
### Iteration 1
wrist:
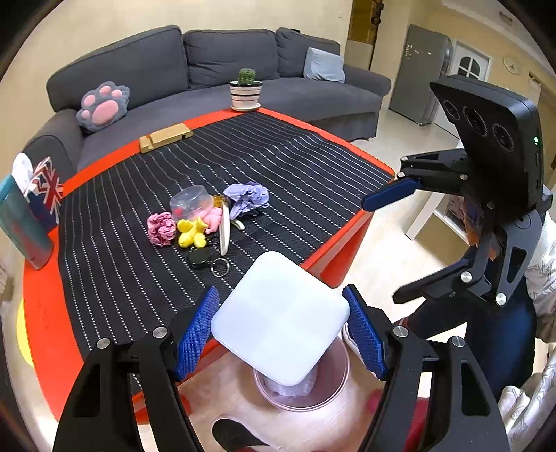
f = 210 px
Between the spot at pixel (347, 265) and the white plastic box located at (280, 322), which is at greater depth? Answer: spot at pixel (347, 265)
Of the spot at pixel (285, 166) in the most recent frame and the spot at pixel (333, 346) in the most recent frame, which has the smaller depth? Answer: spot at pixel (285, 166) in the most recent frame

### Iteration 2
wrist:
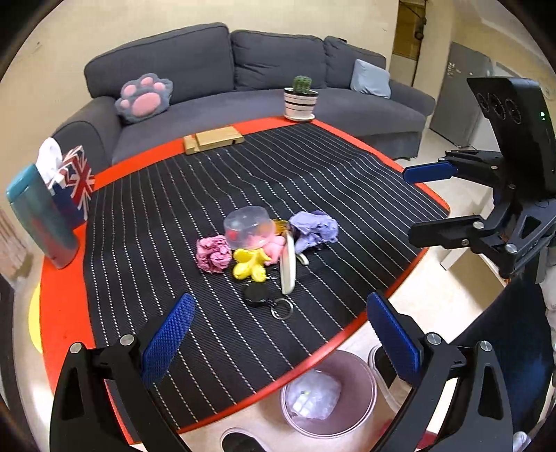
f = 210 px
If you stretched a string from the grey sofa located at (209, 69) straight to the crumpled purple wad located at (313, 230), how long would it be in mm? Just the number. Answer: 1110
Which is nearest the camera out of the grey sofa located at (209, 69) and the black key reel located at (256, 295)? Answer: black key reel
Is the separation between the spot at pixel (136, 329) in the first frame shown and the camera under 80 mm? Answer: nope
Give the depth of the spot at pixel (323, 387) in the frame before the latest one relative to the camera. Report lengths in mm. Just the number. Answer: 431

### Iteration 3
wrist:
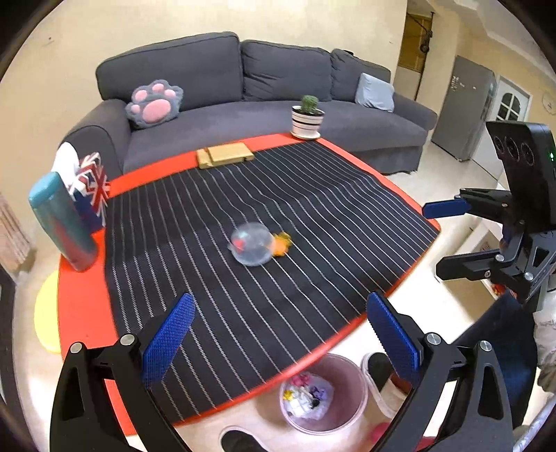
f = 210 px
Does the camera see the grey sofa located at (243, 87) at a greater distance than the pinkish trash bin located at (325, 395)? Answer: yep
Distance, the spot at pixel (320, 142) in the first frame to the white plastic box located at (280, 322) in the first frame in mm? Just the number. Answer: 434
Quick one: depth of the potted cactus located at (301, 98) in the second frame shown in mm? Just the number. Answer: 473
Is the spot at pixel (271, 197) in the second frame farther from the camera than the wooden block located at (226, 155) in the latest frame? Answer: nope
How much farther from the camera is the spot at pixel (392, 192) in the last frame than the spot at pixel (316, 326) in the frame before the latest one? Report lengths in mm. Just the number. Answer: 252
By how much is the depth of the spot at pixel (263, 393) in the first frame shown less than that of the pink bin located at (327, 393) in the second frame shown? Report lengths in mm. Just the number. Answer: 125
